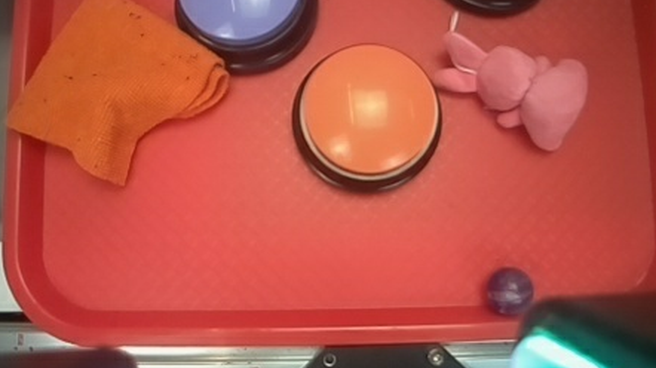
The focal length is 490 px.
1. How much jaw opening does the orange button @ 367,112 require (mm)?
82 mm.
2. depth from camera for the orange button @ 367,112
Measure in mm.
263 mm.
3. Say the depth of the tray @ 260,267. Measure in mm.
291 mm.
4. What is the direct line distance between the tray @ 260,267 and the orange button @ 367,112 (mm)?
111 mm.
